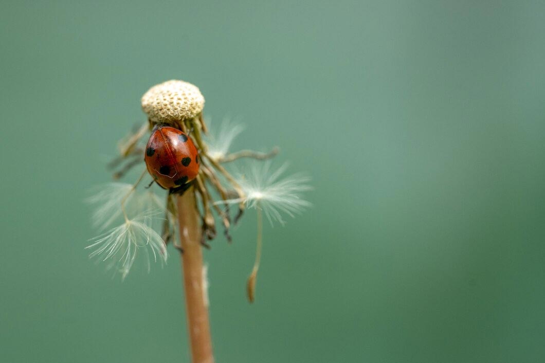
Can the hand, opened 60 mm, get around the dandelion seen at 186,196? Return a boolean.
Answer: True
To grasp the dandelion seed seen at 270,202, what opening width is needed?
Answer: Roughly 9 mm.
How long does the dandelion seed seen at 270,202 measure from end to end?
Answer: Roughly 16 mm.
